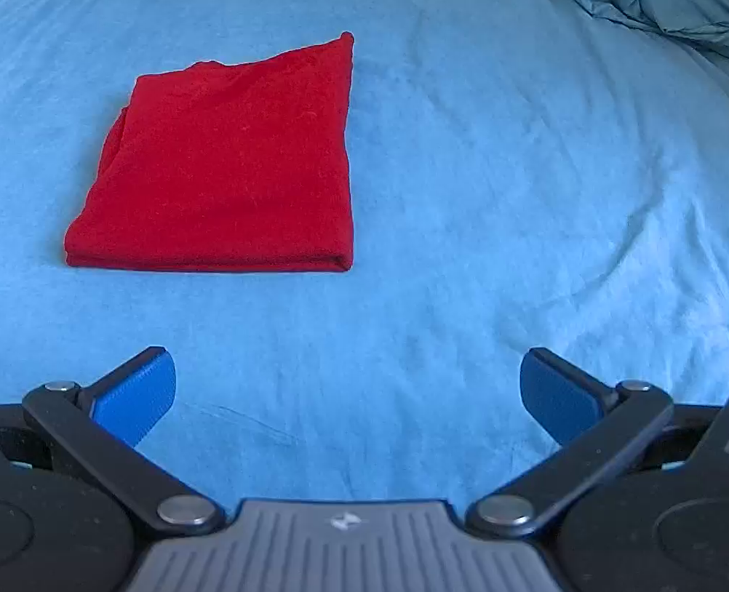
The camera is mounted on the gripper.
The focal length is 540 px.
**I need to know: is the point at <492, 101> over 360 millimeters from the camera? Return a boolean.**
true

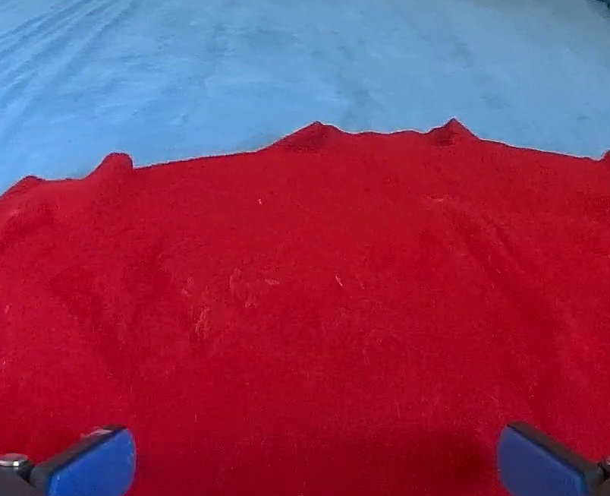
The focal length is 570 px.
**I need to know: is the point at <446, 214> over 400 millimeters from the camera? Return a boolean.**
false

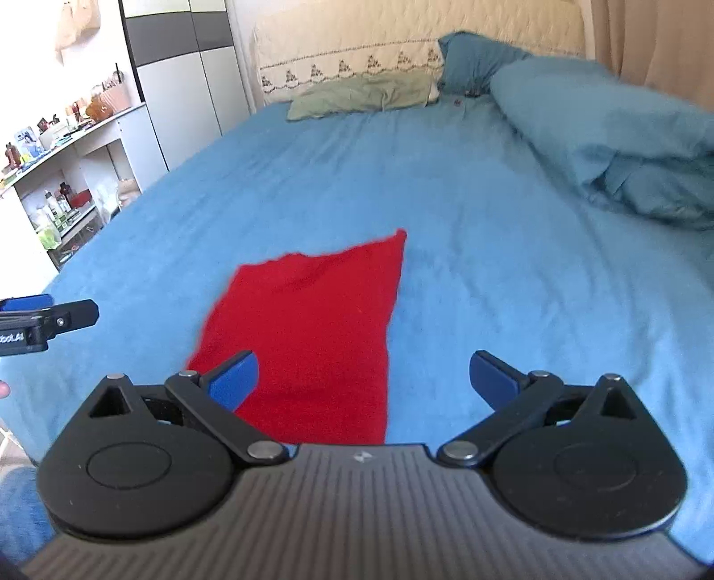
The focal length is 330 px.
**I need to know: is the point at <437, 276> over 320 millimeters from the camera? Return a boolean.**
true

